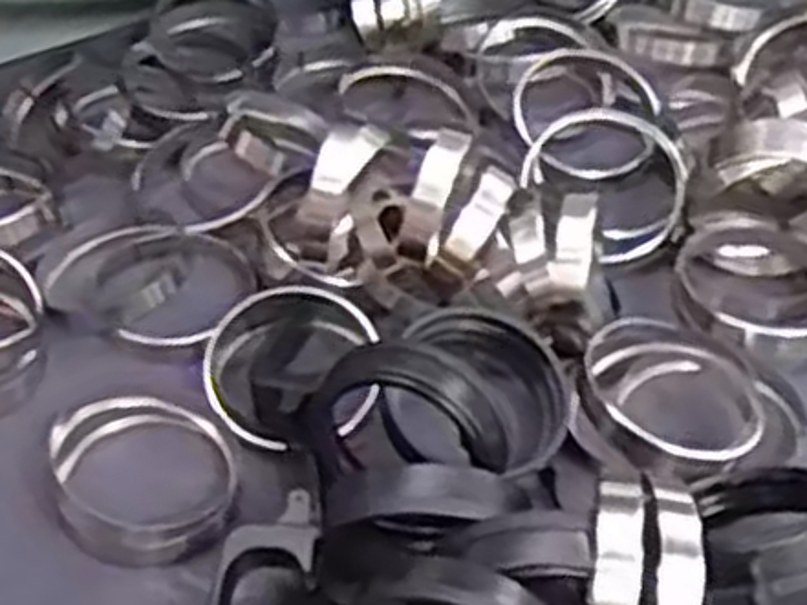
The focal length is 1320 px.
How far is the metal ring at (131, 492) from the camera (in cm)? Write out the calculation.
Edge pixels: (48, 481), (238, 481)
Real size ≈ 7.3 cm
Size in the image = 238 - 48 = 190 px
Distance from the camera = focal length × real size / size in the image = 1320 × 7.3 / 190 = 50.7 cm
